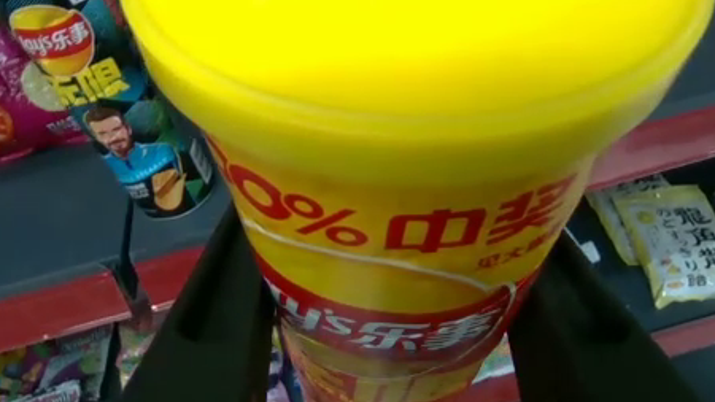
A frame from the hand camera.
Depth check: which is nearer the camera, the point at (189, 153) or the point at (27, 108)?
The point at (189, 153)
camera to the point at (7, 394) distance pls
About 77.3 centimeters
What's the camera-distance offset of the point at (0, 161) beyond the point at (142, 196)?
About 11.1 centimeters
The point at (7, 394) to the point at (142, 196), how far?
About 62.8 centimeters
depth of the point at (148, 146)
About 34.5 centimeters
what depth is the point at (127, 177) at
About 35.9 centimeters
